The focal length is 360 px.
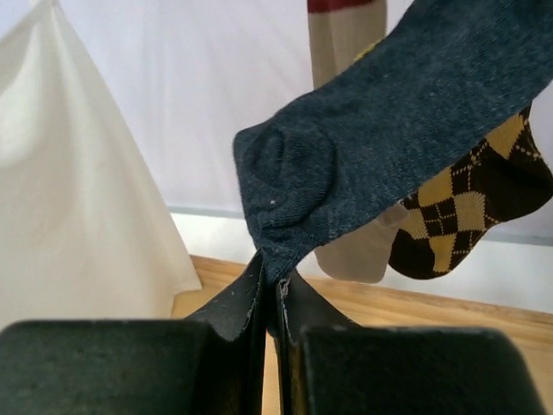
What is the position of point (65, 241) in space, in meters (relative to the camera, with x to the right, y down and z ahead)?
(-0.199, 0.032, 0.337)

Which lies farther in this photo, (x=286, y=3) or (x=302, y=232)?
(x=286, y=3)

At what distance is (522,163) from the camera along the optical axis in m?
0.205

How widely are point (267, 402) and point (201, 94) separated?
519 mm

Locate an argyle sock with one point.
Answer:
(472, 212)

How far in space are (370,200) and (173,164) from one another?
1.970 ft

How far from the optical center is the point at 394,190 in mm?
115

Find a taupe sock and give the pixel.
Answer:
[346, 40]

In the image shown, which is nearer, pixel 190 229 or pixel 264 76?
pixel 264 76

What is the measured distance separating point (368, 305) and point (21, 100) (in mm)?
407

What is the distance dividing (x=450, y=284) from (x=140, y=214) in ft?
1.335

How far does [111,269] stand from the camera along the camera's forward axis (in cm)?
38.8

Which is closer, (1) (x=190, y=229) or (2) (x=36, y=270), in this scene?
(2) (x=36, y=270)

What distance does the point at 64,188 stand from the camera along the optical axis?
12.95 inches

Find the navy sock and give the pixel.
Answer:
(399, 113)

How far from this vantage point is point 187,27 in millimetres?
491

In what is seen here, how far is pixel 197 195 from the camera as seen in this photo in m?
0.700

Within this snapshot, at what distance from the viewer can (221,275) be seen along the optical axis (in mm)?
504

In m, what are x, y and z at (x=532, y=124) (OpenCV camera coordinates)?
(0.316, -0.103, 0.431)

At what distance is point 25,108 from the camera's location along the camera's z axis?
0.286m
